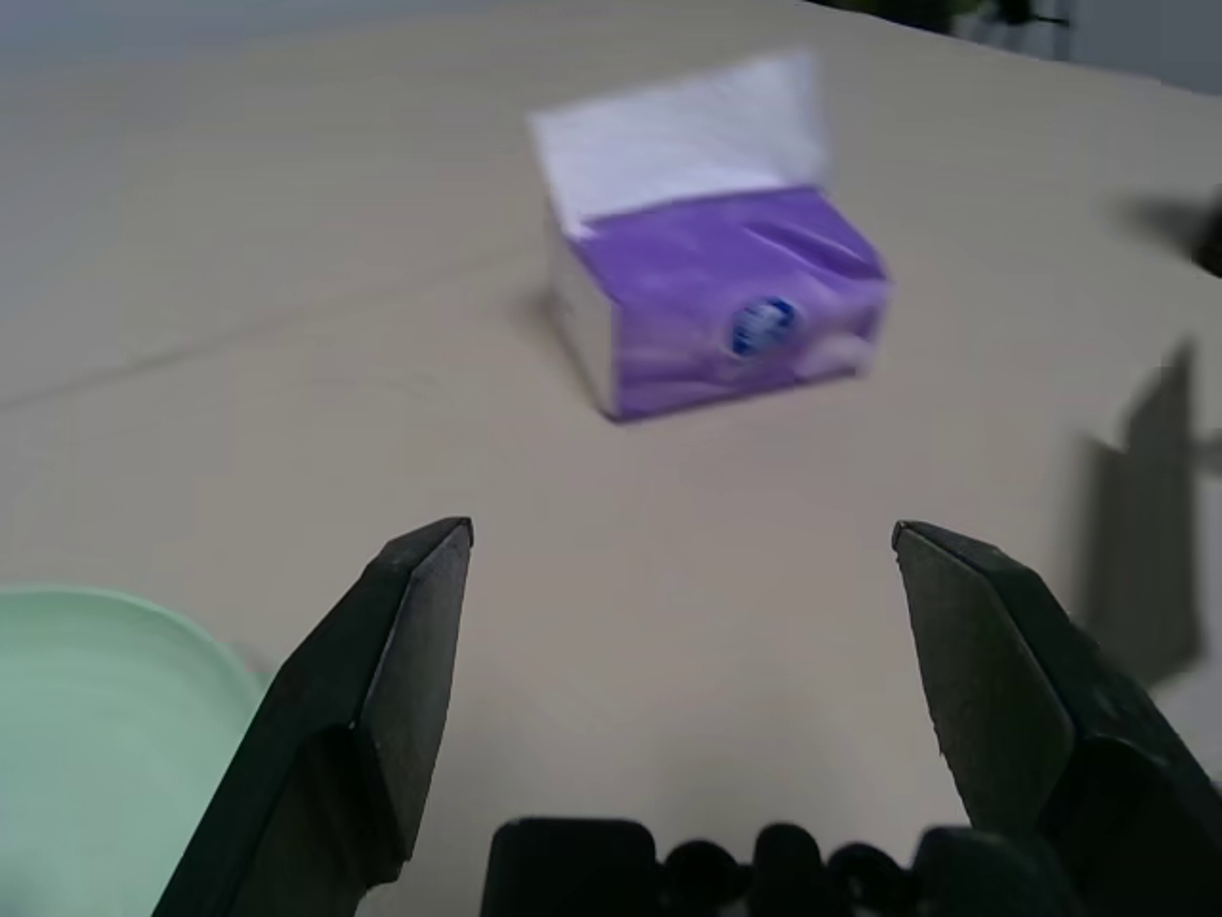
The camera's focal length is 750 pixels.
**Question:** How broad is the tissue? Use a full sentence.
**Answer:** The true width of the tissue is 0.119m.

**Question:** I want to know how far the tissue is from the camera. Use a full sentence.
**Answer:** The depth of the tissue is 0.277m.

